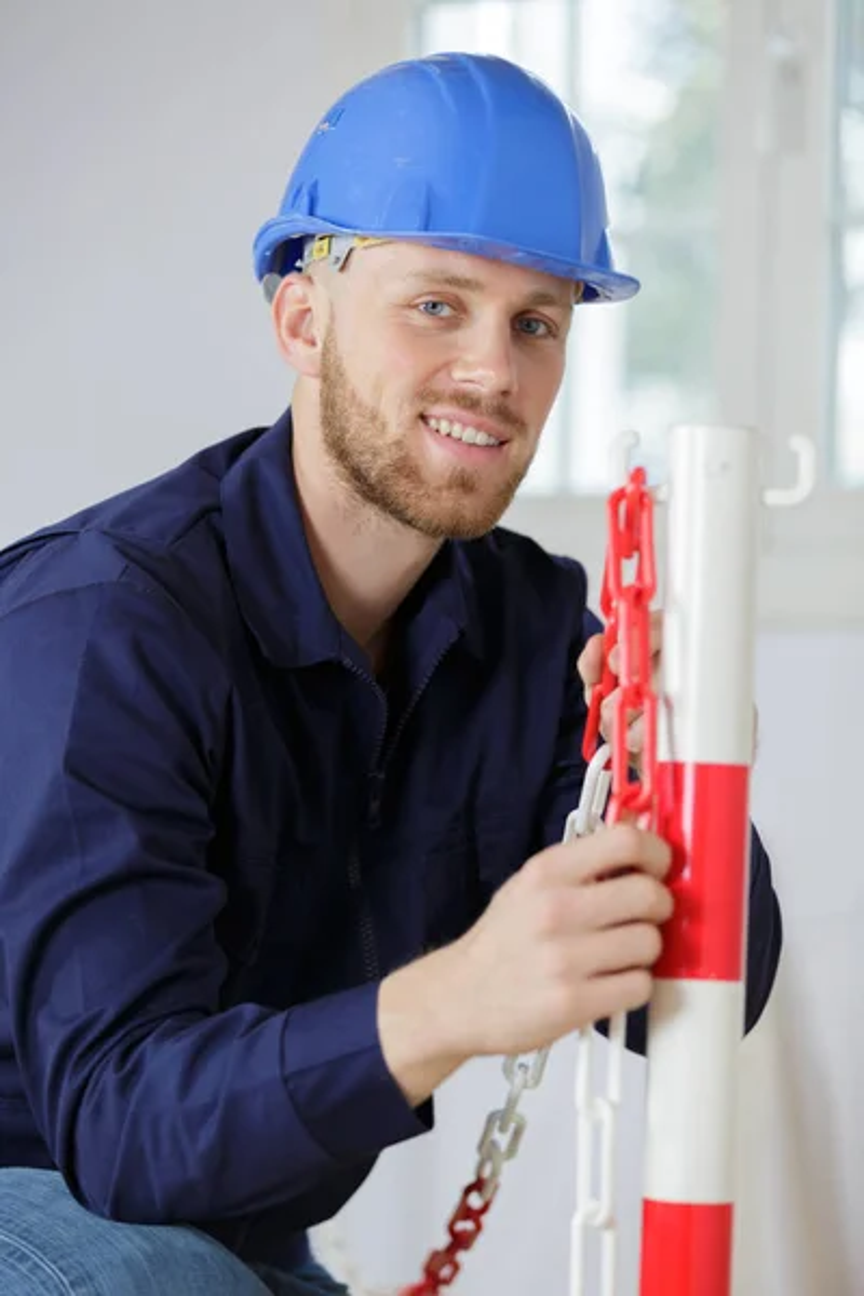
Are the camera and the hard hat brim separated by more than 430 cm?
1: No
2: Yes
1

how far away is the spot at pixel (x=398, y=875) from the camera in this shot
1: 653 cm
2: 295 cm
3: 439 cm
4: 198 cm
4

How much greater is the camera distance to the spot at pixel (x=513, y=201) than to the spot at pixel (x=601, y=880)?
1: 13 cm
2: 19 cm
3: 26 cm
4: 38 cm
4

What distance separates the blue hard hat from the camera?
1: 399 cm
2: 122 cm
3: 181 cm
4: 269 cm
3

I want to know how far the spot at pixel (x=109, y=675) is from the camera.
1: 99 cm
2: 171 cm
2

